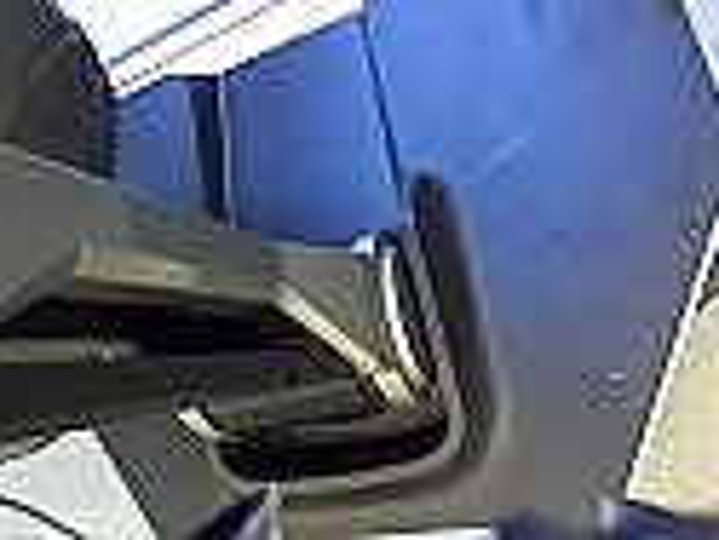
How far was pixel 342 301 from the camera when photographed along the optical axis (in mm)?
292

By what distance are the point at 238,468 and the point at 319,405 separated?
124 millimetres

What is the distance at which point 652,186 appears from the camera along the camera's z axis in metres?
0.35

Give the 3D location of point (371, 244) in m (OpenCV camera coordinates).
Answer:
(0.008, -0.017, 0.343)

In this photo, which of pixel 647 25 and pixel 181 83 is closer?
pixel 647 25

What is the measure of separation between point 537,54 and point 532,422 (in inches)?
10.75

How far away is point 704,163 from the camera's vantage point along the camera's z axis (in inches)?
13.45

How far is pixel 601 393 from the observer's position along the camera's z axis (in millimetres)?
346

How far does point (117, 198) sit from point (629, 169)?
33.1 centimetres

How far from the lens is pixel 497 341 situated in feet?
1.22

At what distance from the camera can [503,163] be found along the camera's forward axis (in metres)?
0.39

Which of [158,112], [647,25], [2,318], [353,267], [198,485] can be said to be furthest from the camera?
[158,112]

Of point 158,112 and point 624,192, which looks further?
point 158,112

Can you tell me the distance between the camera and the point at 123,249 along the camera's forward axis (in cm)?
16.7

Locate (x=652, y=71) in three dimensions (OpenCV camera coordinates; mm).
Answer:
(206, -140, 361)

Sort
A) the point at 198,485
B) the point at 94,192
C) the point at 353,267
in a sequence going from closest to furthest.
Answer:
the point at 94,192 < the point at 353,267 < the point at 198,485

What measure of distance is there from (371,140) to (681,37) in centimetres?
23.9

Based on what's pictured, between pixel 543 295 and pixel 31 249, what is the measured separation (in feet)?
1.04

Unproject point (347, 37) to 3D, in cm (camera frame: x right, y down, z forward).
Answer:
(-1.0, -21.2, 47.3)

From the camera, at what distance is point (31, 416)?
0.14 metres

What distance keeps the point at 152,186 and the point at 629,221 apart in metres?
0.44

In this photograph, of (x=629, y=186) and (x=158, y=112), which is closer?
(x=629, y=186)

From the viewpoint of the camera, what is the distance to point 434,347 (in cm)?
35.3
